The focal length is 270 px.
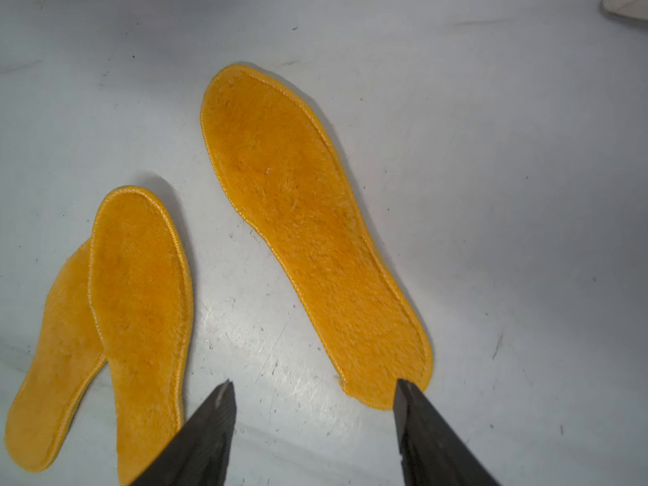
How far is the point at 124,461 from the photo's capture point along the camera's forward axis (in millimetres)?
214

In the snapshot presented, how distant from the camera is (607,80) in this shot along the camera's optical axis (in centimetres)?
14.9

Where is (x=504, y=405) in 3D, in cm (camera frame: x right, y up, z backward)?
(10.5, -8.8, -16.2)

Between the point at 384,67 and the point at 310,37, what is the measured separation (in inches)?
2.14

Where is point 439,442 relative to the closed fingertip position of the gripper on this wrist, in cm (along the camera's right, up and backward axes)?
(3.1, 0.4, 2.6)

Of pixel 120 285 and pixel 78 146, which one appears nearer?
pixel 120 285

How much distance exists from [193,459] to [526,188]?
19.0 centimetres

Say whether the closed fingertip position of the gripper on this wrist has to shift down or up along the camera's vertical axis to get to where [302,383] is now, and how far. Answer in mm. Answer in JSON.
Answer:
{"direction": "down", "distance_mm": 40}

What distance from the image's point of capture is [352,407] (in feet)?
0.595

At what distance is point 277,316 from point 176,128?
0.503 ft

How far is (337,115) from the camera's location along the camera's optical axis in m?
0.179

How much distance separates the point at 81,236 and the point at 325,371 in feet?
0.755

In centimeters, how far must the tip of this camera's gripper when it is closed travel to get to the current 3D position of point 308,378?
9.9

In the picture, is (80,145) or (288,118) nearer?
(288,118)

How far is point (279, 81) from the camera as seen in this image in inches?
7.37

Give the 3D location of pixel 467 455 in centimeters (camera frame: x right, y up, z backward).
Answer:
(3.4, -4.7, -6.6)

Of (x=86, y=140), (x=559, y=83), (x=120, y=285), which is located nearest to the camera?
(x=559, y=83)

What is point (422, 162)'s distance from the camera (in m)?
0.169

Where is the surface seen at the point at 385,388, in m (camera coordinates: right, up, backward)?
(0.038, -0.084, -0.170)

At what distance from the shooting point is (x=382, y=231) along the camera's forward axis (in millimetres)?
175

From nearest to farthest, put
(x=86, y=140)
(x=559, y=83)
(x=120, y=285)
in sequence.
(x=559, y=83), (x=120, y=285), (x=86, y=140)

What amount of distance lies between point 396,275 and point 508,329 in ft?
0.223

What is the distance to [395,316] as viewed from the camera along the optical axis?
0.552ft

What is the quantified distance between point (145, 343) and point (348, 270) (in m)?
0.162

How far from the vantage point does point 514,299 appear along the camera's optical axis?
160mm

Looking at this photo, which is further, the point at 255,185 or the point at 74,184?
the point at 74,184

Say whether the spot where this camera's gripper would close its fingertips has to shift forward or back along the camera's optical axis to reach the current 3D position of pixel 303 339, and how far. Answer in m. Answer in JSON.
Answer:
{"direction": "forward", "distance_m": 0.093}
